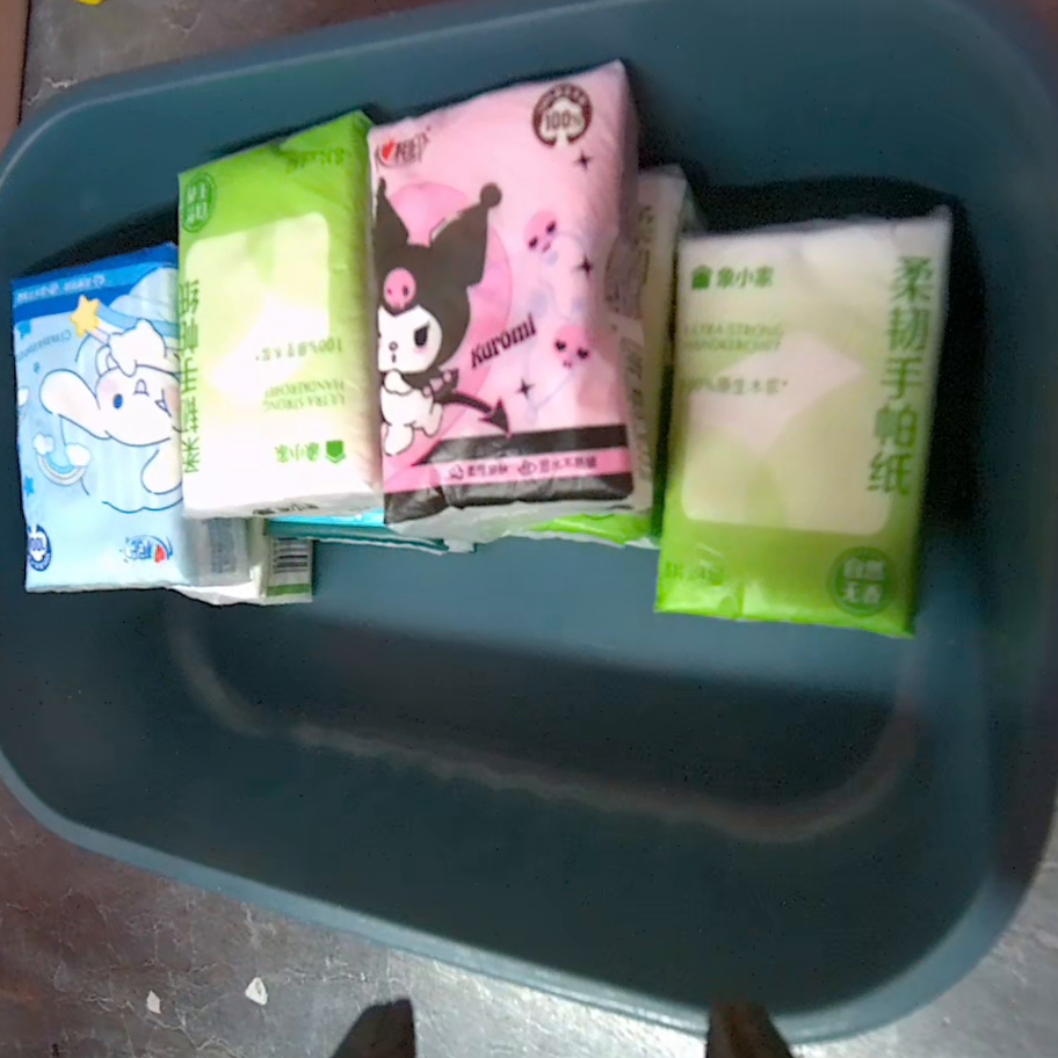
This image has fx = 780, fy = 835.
If the robot clears objects from right to left in the image, which does it pick first, the blue pocket tissue pack at <94, 318> or the pink pack at <497, 178>?
Answer:
the pink pack
If this photo were flipped left to right, would the pink pack at <497, 178> appear to the left or right of the blue pocket tissue pack at <94, 318>?
Answer:
left
If this photo were rotated 360 degrees, which side would the light green pack at <806, 304> be on, left or right?
Answer:
right
